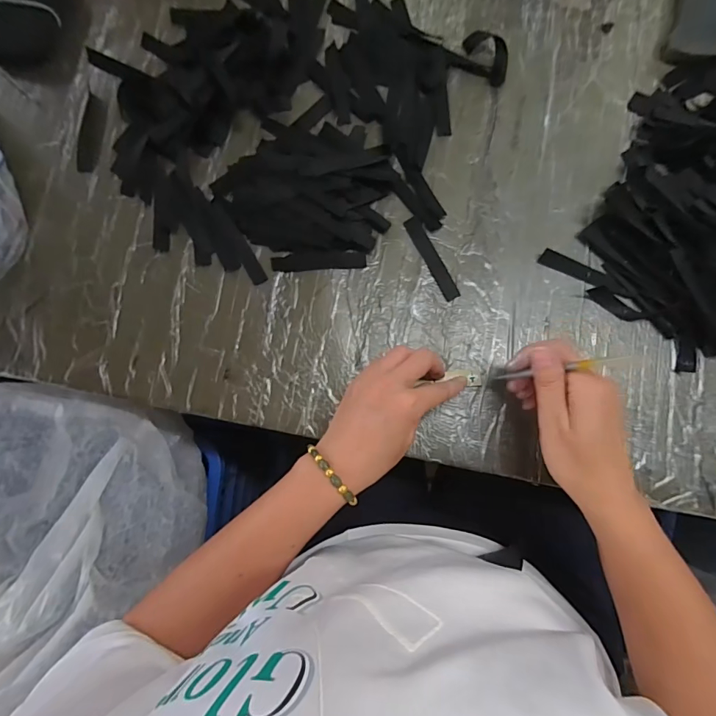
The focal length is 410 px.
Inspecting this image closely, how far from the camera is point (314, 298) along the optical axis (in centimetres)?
40.1

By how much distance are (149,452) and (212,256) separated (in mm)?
215

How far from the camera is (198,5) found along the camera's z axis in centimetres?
44.9

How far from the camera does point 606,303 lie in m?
0.39

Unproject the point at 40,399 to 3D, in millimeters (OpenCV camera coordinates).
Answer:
(-334, 44, 434)

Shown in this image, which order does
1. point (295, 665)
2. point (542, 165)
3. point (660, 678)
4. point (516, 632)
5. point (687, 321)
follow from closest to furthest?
point (295, 665)
point (516, 632)
point (660, 678)
point (687, 321)
point (542, 165)

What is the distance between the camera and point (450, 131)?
424 millimetres

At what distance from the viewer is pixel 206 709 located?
0.17 metres

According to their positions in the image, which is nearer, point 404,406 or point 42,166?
point 404,406

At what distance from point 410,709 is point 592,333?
1.105 feet

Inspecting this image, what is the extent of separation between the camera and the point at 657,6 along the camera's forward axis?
43.6 centimetres

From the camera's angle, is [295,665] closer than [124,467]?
Yes

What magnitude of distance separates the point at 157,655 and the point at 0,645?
0.15 meters

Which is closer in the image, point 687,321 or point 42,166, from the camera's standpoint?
point 687,321

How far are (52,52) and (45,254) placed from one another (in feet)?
0.75

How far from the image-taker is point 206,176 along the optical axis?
1.388ft

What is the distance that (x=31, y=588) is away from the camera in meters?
0.34

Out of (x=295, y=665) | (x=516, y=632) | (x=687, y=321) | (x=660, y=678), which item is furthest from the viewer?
(x=687, y=321)

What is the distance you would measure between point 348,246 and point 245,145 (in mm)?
160

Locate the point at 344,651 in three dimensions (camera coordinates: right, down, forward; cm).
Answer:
(-0.6, 13.9, 19.5)

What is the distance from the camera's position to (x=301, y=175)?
400 millimetres

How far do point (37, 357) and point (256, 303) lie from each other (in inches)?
8.60

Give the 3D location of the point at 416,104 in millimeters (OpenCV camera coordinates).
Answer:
(60, -262, 426)
